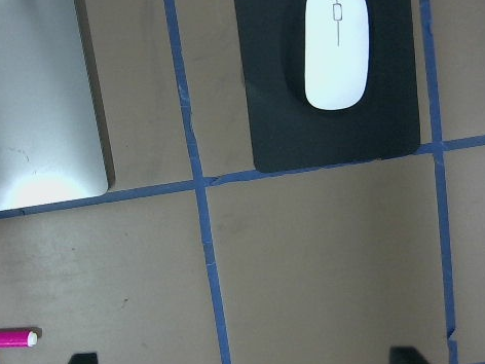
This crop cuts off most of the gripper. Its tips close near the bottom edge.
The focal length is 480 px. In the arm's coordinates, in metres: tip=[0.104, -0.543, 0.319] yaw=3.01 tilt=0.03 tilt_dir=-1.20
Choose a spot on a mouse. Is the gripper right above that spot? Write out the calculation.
Mouse: at (336, 47)
Where the gripper would land: (222, 217)
Error right in the picture ≈ 0.105 m
Error up in the picture ≈ 0.158 m
Picture right, in the arm's axes = (cos(yaw), sin(yaw)) = (cos(3.01), sin(3.01)) = (-0.991, 0.131)
Picture up, in the arm's axes = (-sin(yaw), cos(yaw)) = (-0.131, -0.991)
Move = error right × picture right + error up × picture up = 0.105 × (-0.991, 0.131) + 0.158 × (-0.131, -0.991) = (-0.125, -0.143) m
Goal = tip + move = (0.104, -0.543) + (-0.125, -0.143) = (-0.021, -0.686) m
Distance to move = √((-0.125)² + (-0.143)²) = 0.190 m
Lined up (within 0.02 m)? 0.190 ≥ 0.02, so no
